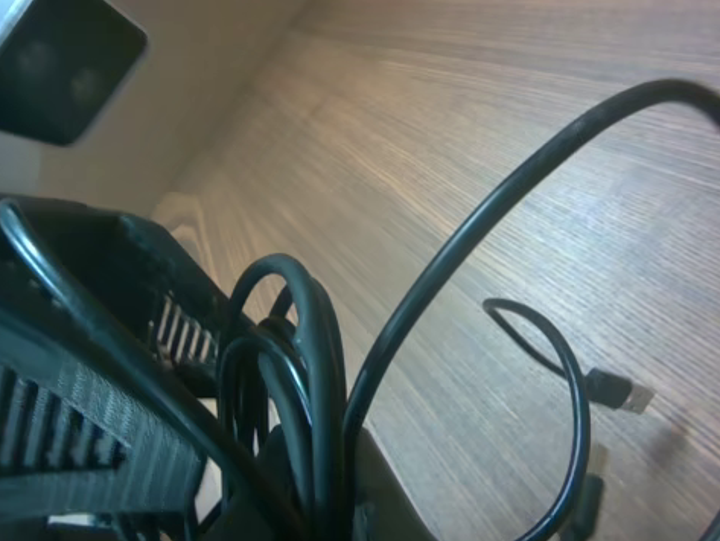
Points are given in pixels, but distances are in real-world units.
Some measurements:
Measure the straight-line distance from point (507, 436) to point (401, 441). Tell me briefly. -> 6.8 centimetres
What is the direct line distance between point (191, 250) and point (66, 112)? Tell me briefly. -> roughly 51.3 centimetres
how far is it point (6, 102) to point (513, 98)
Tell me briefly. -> Straight line: 33.4 centimetres.
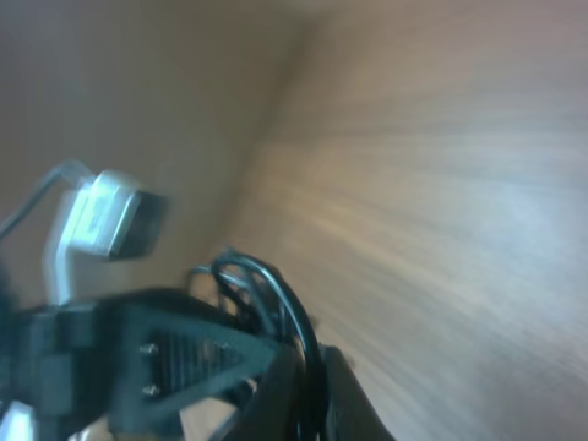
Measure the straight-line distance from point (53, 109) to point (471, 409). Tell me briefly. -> 77.3 centimetres
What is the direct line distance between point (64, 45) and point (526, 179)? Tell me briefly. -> roughly 75.7 centimetres
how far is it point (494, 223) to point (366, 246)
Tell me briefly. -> Straight line: 14.4 centimetres.
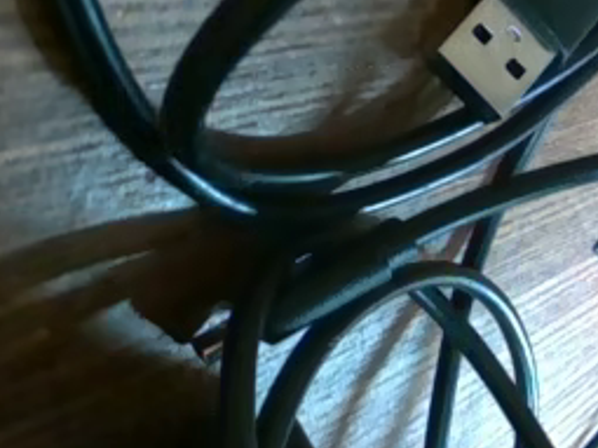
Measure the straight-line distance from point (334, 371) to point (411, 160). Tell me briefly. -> 3.3 centimetres
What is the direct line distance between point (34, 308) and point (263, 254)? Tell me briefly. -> roughly 2.8 centimetres
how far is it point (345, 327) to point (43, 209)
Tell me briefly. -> Straight line: 4.3 centimetres.
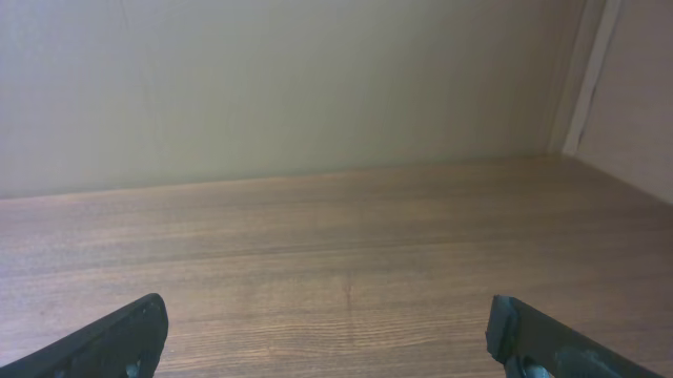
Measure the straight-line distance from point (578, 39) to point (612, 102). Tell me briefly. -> 12.5 centimetres
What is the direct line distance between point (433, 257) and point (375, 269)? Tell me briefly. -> roughly 7.2 centimetres
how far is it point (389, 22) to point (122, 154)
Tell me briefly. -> Straight line: 51.1 centimetres.
